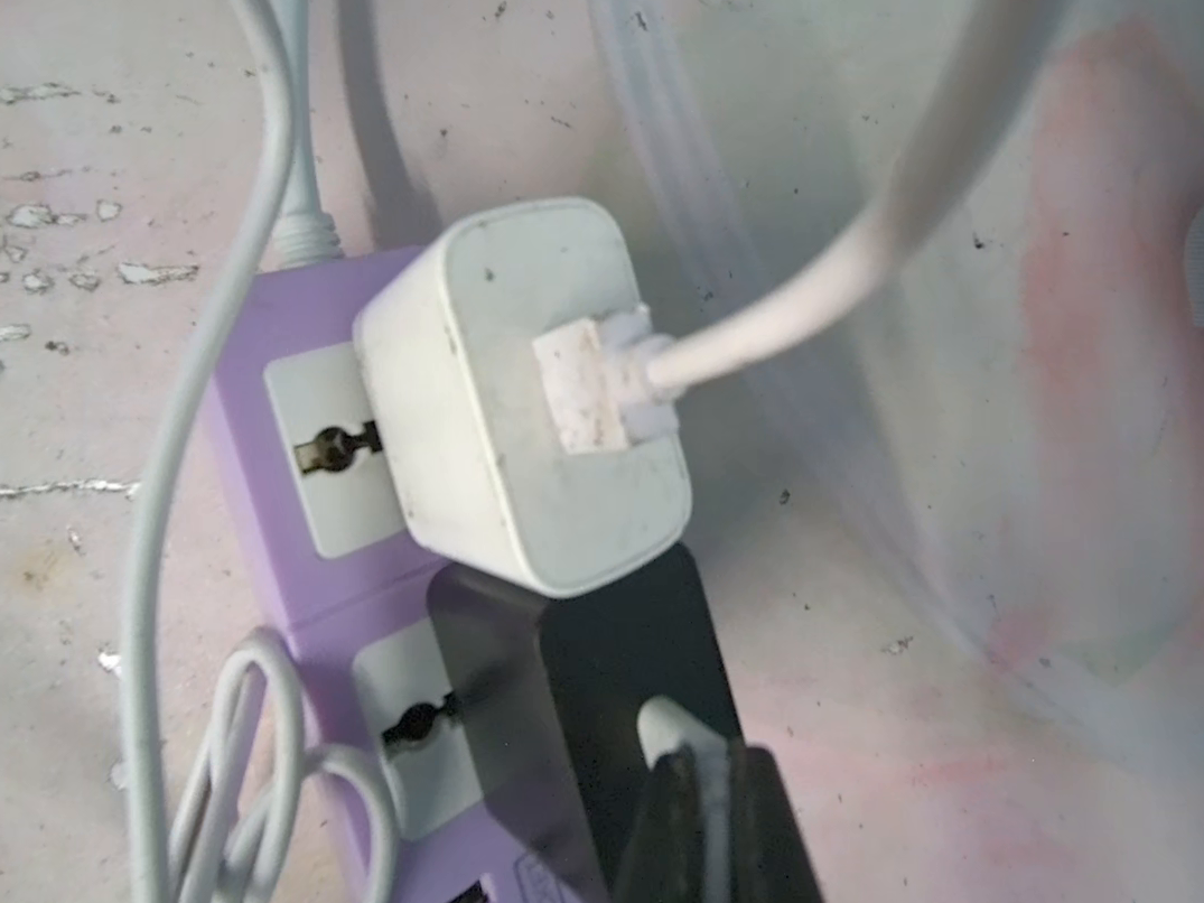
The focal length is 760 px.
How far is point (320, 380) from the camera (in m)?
0.131
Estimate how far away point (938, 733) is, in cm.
19.8
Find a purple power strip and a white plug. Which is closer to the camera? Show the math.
Purple power strip: pixel (338, 603), depth ≈ 12.9 cm
White plug: pixel (540, 514), depth ≈ 9.6 cm
Compare the depths: 9.6 < 12.9
Answer: white plug
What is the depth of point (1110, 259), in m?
0.204
